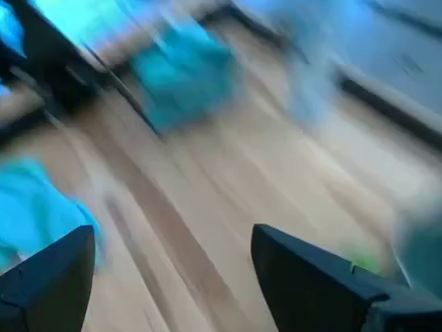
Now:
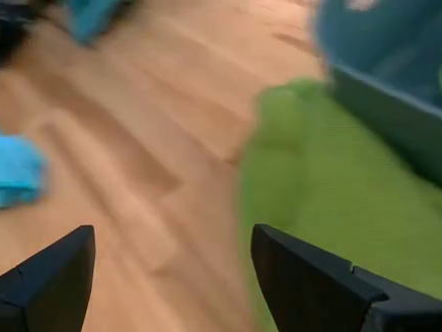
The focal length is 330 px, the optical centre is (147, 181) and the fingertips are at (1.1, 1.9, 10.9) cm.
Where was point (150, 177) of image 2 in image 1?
[204, 277]
